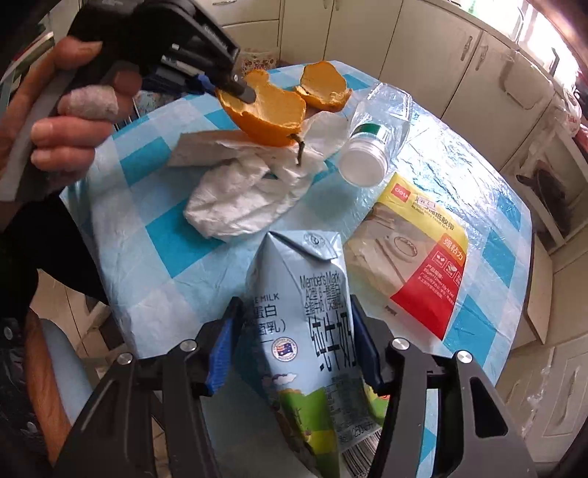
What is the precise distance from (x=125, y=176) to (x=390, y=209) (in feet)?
0.81

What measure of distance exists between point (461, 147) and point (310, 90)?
250mm

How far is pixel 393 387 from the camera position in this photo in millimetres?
61

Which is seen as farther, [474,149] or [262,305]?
[474,149]

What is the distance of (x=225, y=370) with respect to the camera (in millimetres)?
79

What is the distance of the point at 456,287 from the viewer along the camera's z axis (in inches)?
5.54

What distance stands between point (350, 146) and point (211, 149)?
109mm

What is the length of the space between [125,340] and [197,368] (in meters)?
0.10

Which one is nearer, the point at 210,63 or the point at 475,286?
the point at 210,63

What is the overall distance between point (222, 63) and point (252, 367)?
0.20 m

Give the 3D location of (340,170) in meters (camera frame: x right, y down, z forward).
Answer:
(0.036, -0.060, 0.168)

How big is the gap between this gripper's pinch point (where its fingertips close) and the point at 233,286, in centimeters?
4.4

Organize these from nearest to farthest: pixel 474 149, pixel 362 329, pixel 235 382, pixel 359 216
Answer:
pixel 362 329, pixel 235 382, pixel 359 216, pixel 474 149

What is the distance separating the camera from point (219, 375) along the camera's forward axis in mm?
71

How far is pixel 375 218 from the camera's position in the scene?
6.24 inches

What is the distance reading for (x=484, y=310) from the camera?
0.15m

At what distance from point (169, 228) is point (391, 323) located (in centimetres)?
17.7

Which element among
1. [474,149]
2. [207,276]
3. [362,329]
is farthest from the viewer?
[474,149]

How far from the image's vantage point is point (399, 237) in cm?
15.1

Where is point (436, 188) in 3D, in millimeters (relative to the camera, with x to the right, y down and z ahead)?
(156, -63, 208)

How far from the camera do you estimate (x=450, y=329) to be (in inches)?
5.47

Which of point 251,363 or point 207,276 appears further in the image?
point 207,276

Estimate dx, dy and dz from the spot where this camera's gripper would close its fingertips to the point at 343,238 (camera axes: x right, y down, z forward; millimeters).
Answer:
(35, -43, 38)

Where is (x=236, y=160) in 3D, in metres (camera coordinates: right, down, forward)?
(-0.044, -0.066, 0.161)

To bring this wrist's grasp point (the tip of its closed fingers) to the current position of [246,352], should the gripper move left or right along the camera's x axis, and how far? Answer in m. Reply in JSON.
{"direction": "left", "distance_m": 0.030}

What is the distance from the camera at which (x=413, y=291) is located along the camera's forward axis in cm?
13.5

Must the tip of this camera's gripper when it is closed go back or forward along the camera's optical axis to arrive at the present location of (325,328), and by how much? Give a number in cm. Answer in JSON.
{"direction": "back", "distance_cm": 3.7}
